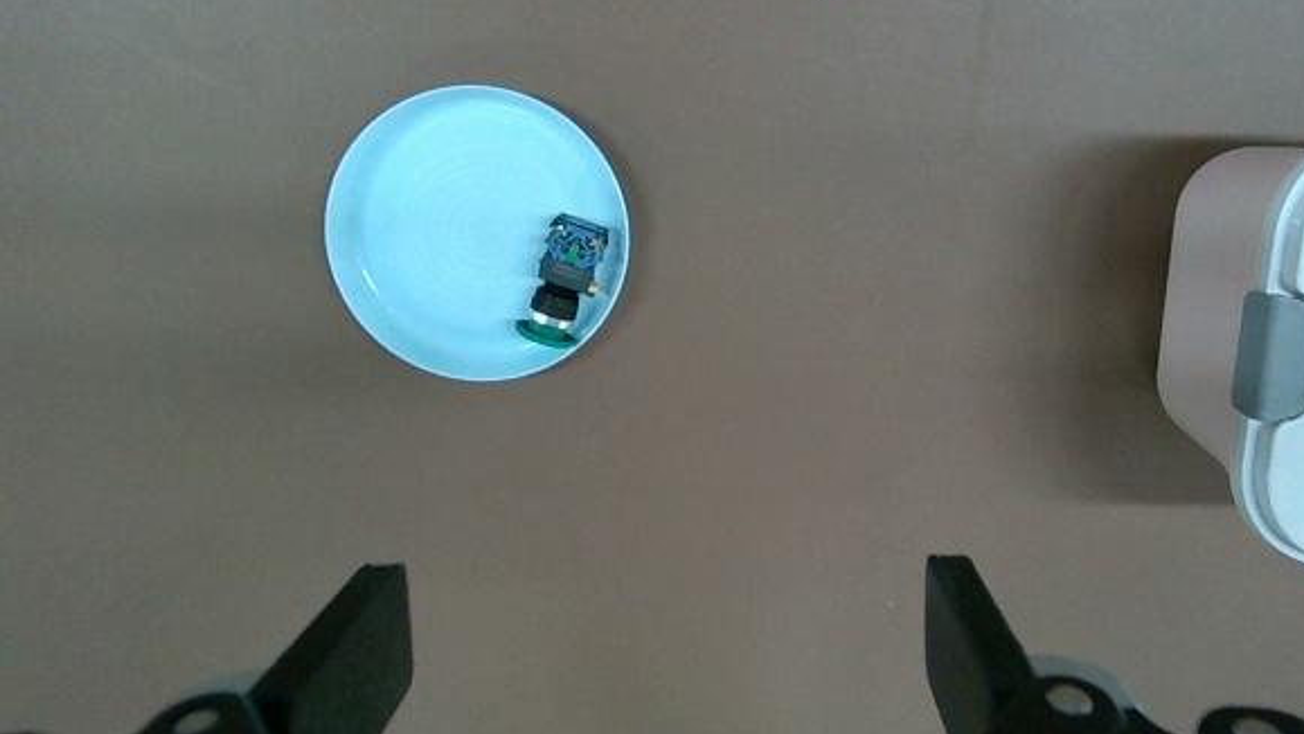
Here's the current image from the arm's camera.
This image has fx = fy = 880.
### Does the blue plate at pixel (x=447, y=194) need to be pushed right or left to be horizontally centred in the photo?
right

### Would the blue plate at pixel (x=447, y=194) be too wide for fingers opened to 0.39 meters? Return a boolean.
false

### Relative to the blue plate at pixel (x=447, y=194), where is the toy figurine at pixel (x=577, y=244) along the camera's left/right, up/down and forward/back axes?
right by 0.085 meters, then down by 0.031 meters, then back by 0.017 meters

